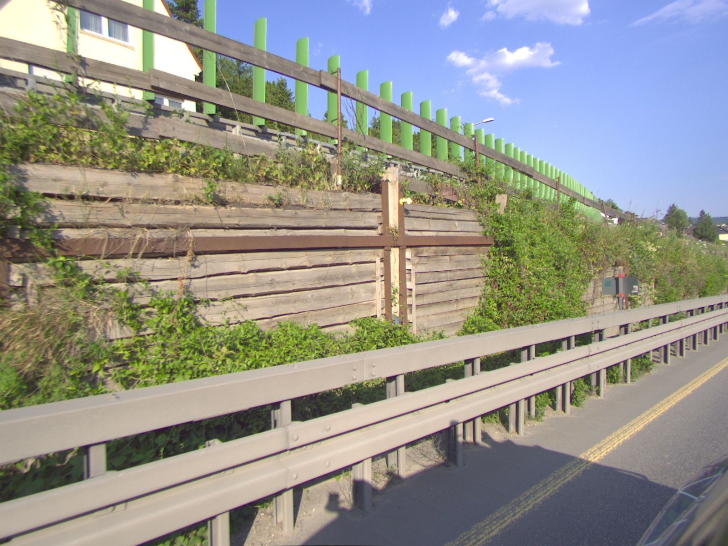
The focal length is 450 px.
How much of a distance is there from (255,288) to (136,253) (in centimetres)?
95

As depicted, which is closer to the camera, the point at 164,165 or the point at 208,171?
the point at 164,165

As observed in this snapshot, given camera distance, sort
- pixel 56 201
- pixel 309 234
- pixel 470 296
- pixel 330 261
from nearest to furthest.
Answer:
pixel 56 201 < pixel 309 234 < pixel 330 261 < pixel 470 296

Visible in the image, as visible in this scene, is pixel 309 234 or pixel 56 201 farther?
pixel 309 234

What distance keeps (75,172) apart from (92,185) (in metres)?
0.12

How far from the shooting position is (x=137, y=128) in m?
3.13

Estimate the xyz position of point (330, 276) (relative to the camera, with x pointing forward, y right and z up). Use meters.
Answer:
(4.15, -0.31, -0.03)

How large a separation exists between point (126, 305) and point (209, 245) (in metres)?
0.70

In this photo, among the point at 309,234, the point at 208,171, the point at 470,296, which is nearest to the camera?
the point at 208,171

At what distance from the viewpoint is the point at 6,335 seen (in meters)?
2.30

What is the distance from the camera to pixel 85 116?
9.36 ft

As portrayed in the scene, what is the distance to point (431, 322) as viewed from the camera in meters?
5.31

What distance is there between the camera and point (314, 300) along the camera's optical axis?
13.1 feet

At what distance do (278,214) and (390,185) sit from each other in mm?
1490

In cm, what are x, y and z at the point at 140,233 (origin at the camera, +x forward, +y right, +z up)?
(293, -150, 26)

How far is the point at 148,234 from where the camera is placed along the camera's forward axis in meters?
2.99

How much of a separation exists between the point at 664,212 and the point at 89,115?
1370cm

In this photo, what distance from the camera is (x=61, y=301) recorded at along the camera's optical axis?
2.55 metres

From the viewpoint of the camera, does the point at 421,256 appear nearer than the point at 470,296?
Yes

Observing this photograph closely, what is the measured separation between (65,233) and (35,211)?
199 mm

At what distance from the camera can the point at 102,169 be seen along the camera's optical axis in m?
2.83

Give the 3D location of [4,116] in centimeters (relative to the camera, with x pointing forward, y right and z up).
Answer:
(248, -210, 88)

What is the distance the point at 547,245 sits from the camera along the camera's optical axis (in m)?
7.26
